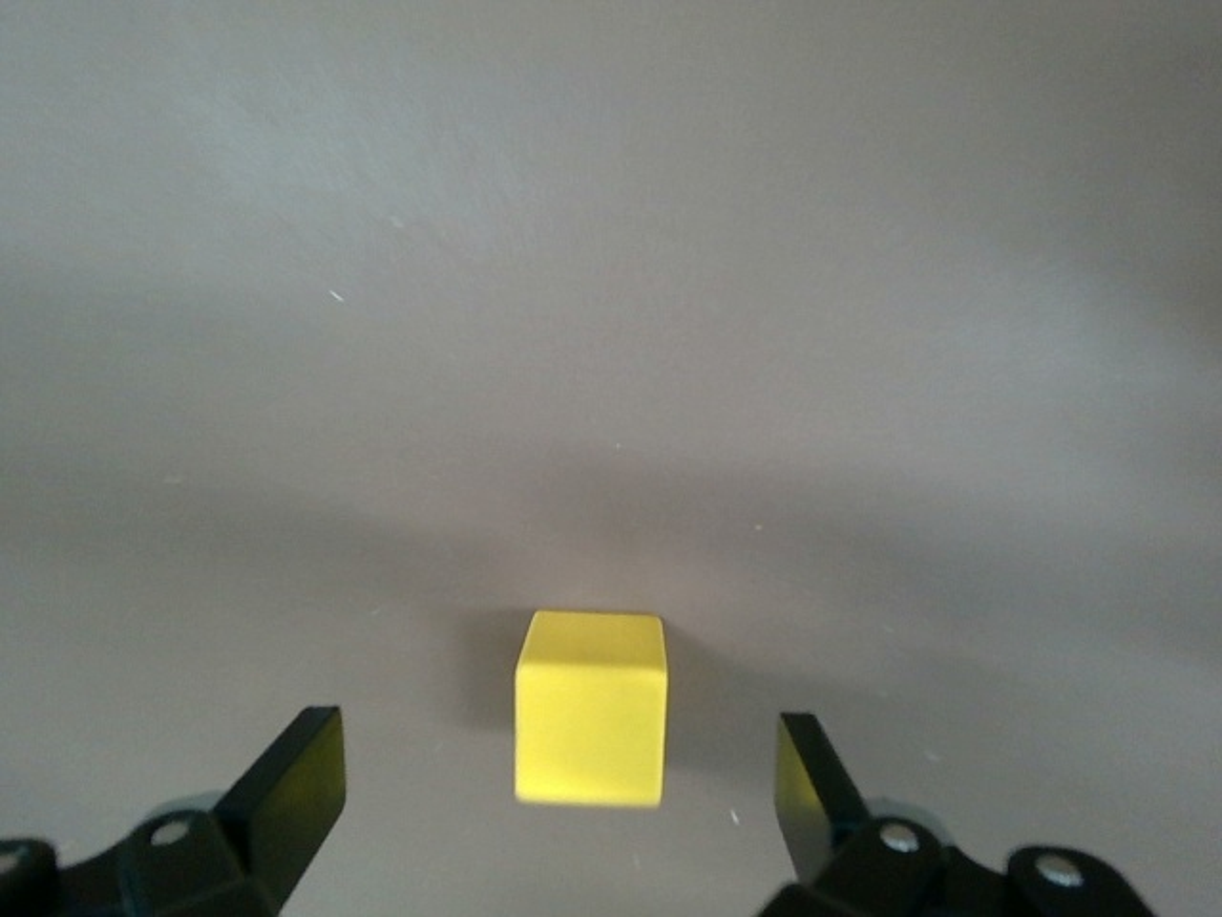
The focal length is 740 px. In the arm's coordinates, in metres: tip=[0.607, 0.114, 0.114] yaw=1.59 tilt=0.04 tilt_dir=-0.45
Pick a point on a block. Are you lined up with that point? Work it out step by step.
Block: at (592, 667)
Going straight down, the gripper lands at: (588, 577)
Gap right in the picture ≈ 0.004 m
Gap up in the picture ≈ -0.013 m
Picture right, in the arm's axes = (cos(yaw), sin(yaw)) = (cos(1.59), sin(1.59)) = (-0.019, 1.000)
Picture up, in the arm's axes = (-sin(yaw), cos(yaw)) = (-1.000, -0.019)
Move = gap right × picture right + gap up × picture up = 0.004 × (-0.019, 1.000) + (-0.013) × (-1.000, -0.019) = (0.013, 0.004) m
Target = tip + move = (0.607, 0.114) + (0.013, 0.004) = (0.620, 0.118) m
Distance to move = √(0.013² + 0.004²) = 0.014 m
Lined up (within 0.02 m)? 0.014 < 0.02, so yes
